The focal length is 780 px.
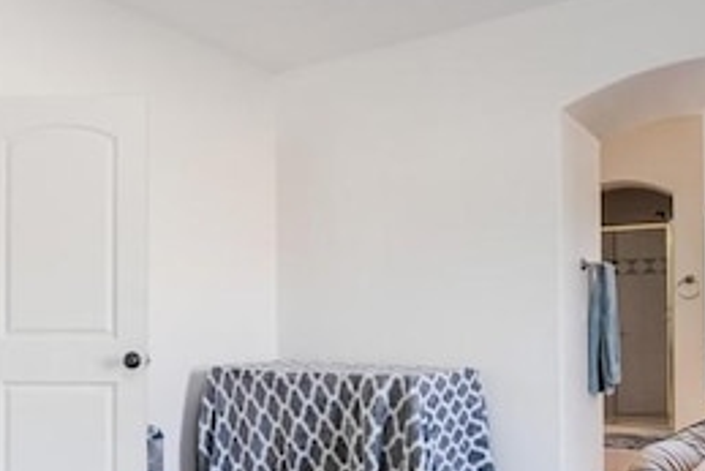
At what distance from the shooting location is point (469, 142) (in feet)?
14.5

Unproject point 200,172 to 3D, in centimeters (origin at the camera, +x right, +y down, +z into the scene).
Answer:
(-87, -35, 432)

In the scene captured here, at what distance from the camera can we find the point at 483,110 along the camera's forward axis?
4.41 metres

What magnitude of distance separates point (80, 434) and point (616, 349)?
312 cm

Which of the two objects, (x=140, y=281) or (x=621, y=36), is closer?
(x=140, y=281)

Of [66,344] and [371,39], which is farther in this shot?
[371,39]

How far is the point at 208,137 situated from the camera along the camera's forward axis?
442 centimetres

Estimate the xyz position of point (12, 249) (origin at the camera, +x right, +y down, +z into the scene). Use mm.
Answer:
(-1419, 52, 3040)

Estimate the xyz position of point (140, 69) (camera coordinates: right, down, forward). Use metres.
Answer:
(-1.11, -0.85, 3.95)

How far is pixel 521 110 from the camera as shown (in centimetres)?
431

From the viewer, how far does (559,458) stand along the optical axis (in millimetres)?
4077

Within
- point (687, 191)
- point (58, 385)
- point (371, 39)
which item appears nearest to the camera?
point (58, 385)

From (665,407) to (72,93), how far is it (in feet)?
21.8

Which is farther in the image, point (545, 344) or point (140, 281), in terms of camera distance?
point (545, 344)

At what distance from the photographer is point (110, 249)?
311 cm

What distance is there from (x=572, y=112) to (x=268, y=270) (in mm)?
1871

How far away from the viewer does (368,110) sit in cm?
470

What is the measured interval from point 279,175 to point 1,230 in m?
2.16

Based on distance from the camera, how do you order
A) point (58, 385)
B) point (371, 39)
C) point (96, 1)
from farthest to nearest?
point (371, 39), point (96, 1), point (58, 385)

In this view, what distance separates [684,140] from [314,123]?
12.3 feet

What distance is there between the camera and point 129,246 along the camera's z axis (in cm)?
312

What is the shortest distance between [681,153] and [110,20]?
5189 millimetres

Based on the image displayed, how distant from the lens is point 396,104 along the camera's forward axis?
4.63 metres
